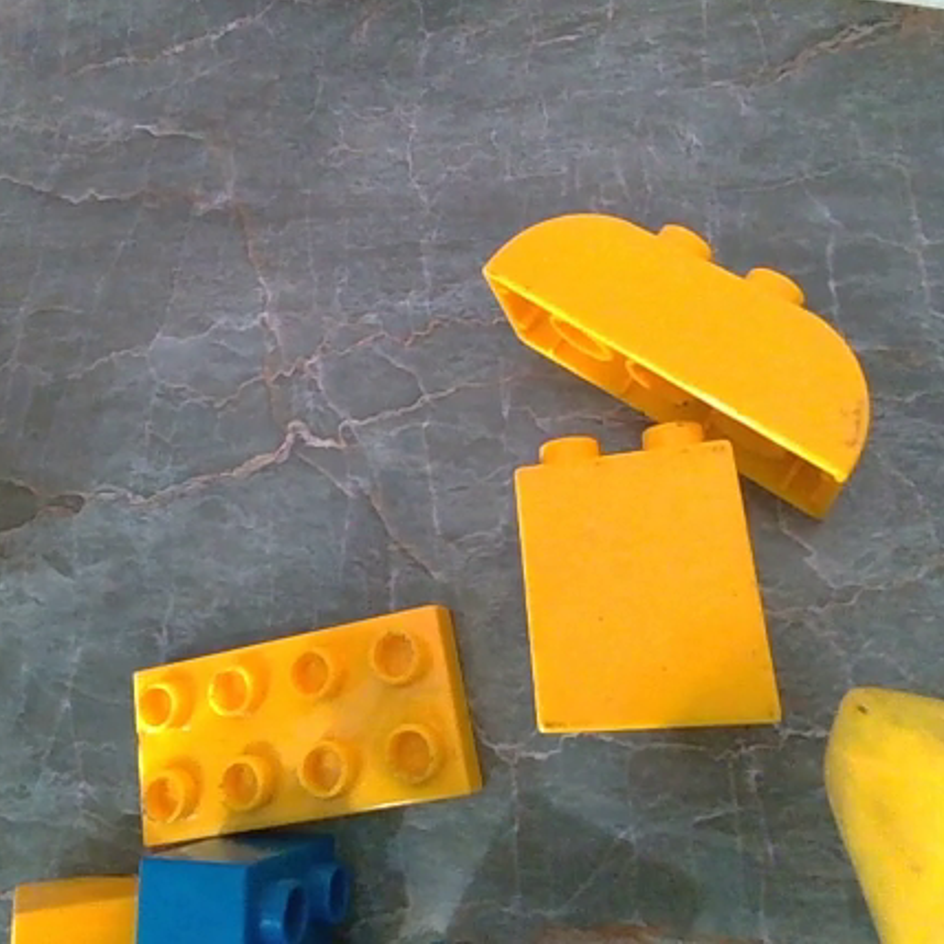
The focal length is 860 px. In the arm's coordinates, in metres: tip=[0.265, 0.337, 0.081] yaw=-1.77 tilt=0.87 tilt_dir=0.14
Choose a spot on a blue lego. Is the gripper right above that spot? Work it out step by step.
Blue lego: pixel (276, 887)
Going straight down, the gripper lands at: (532, 728)
Offset right in the picture ≈ -0.035 m
Offset up in the picture ≈ -0.023 m
Picture right, in the arm's axes = (cos(yaw), sin(yaw)) = (cos(-1.77), sin(-1.77)) = (-0.198, -0.980)
Picture up, in the arm's axes = (-sin(yaw), cos(yaw)) = (0.980, -0.198)
Move = offset right × picture right + offset up × picture up = -0.035 × (-0.198, -0.980) + (-0.023) × (0.980, -0.198) = (-0.016, 0.039) m
New position = tip + move = (0.265, 0.337) + (-0.016, 0.039) = (0.249, 0.376) m
Length of the move = √((-0.016)² + 0.039²) = 0.042 m
Lined up (within 0.02 m)? 0.042 ≥ 0.02, so no
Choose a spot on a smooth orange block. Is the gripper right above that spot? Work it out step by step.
Smooth orange block: pixel (645, 626)
Going straight down, the gripper lands at: (532, 728)
Offset right in the picture ≈ 0.024 m
Offset up in the picture ≈ 0.013 m
Picture right, in the arm's axes = (cos(yaw), sin(yaw)) = (cos(-1.77), sin(-1.77)) = (-0.198, -0.980)
Picture up, in the arm's axes = (-sin(yaw), cos(yaw)) = (0.980, -0.198)
Move = offset right × picture right + offset up × picture up = 0.024 × (-0.198, -0.980) + 0.013 × (0.980, -0.198) = (0.008, -0.026) m
New position = tip + move = (0.265, 0.337) + (0.008, -0.026) = (0.273, 0.311) m
Length of the move = √(0.008² + (-0.026)²) = 0.027 m
Lined up (within 0.02 m)? 0.027 ≥ 0.02, so no
